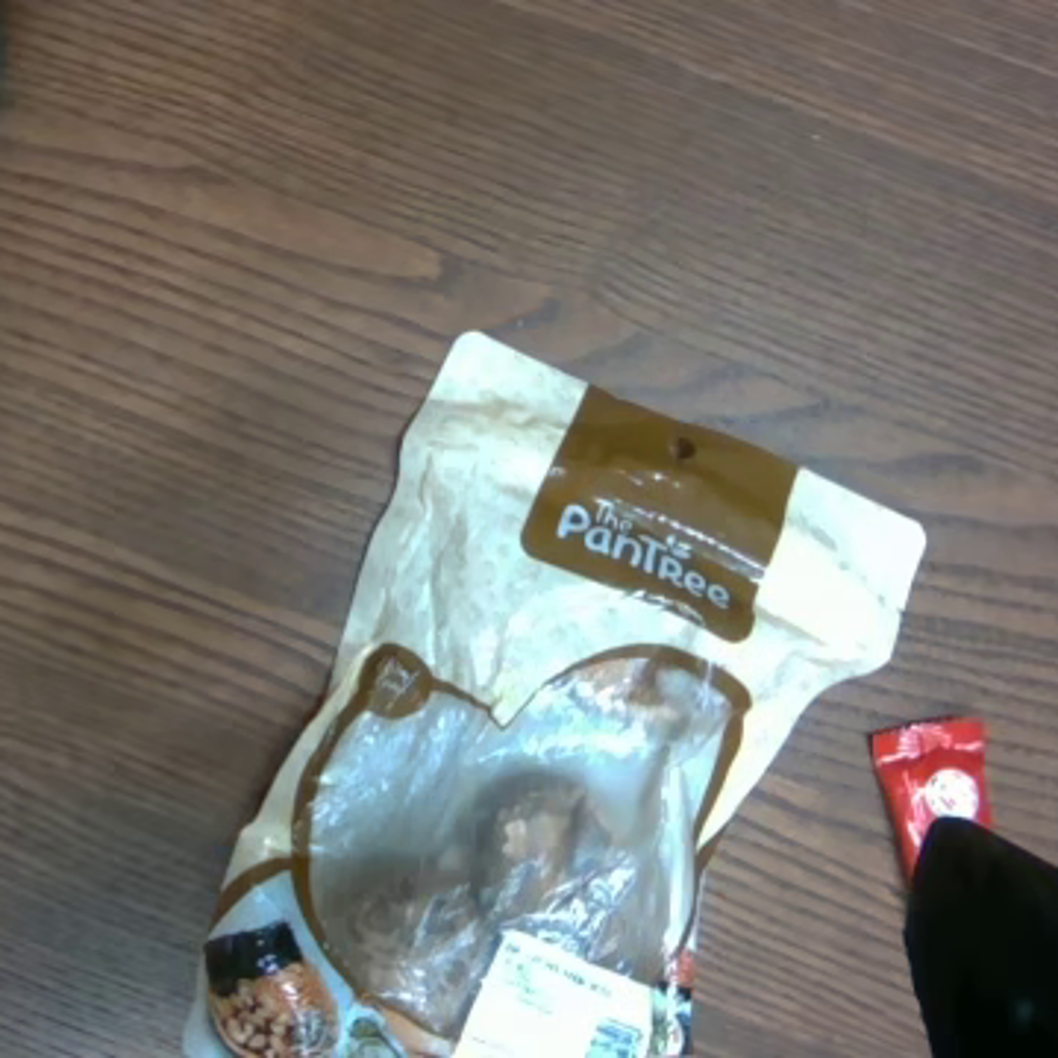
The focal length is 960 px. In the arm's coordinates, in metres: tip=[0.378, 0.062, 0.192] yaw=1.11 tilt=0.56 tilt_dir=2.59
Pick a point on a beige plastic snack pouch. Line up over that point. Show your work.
Beige plastic snack pouch: at (627, 583)
Going straight down, the gripper lands at: (360, 712)
Gap right in the picture ≈ 0.074 m
Gap up in the picture ≈ 0.038 m
Picture right, in the arm's axes = (cos(yaw), sin(yaw)) = (cos(1.11), sin(1.11)) = (0.445, 0.896)
Picture up, in the arm's axes = (-sin(yaw), cos(yaw)) = (-0.896, 0.445)
Move = gap right × picture right + gap up × picture up = 0.074 × (0.445, 0.896) + 0.038 × (-0.896, 0.445) = (-0.001, 0.083) m
Target = tip + move = (0.378, 0.062) + (-0.001, 0.083) = (0.377, 0.145) m
Length of the move = √((-0.001)² + 0.083²) = 0.083 m
Lined up to begin with (within 0.02 m)? 0.083 ≥ 0.02, so no
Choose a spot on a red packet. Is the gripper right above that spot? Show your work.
Red packet: at (930, 753)
Going straight down, the gripper lands at: (360, 712)
Gap right in the picture ≈ 0.176 m
Gap up in the picture ≈ -0.013 m
Picture right, in the arm's axes = (cos(yaw), sin(yaw)) = (cos(1.11), sin(1.11)) = (0.445, 0.896)
Picture up, in the arm's axes = (-sin(yaw), cos(yaw)) = (-0.896, 0.445)
Move = gap right × picture right + gap up × picture up = 0.176 × (0.445, 0.896) + (-0.013) × (-0.896, 0.445) = (0.090, 0.152) m
Target = tip + move = (0.378, 0.062) + (0.090, 0.152) = (0.468, 0.214) m
Length of the move = √(0.090² + 0.152²) = 0.177 m
Lined up (within 0.02 m)? 0.177 ≥ 0.02, so no
